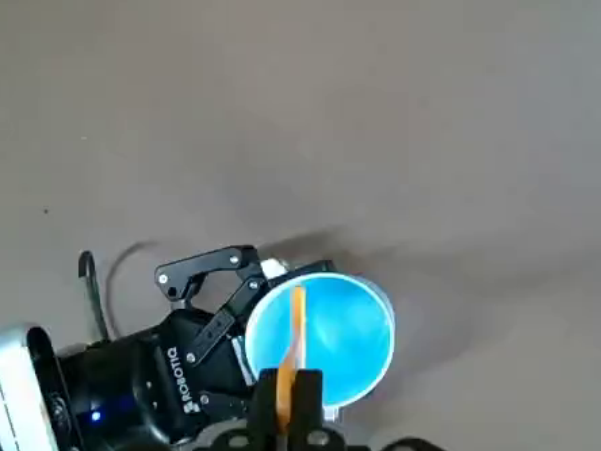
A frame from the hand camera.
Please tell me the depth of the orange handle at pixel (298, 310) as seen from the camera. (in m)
0.17 m
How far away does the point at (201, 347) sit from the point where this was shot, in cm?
31 cm
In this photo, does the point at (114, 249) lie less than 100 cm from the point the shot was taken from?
Yep
